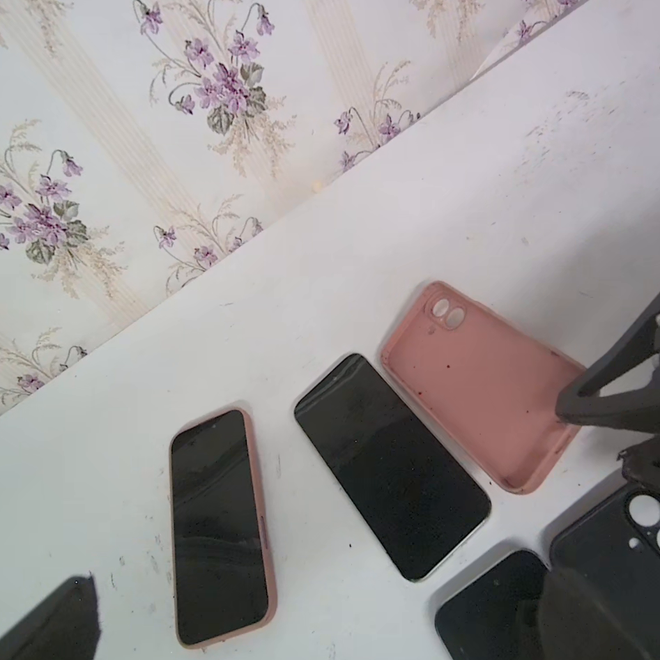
checking depth order, the white worktop or the pink phone case nearer the camera?
pink phone case
Between the black phone @ (x=388, y=462) and the cased phone @ (x=221, y=525), what's the distance in cm?
13
how wide would u say the pink phone case is
I need it in cm.
9
Tell me the actual length of the pink phone case. I need it in cm.
14
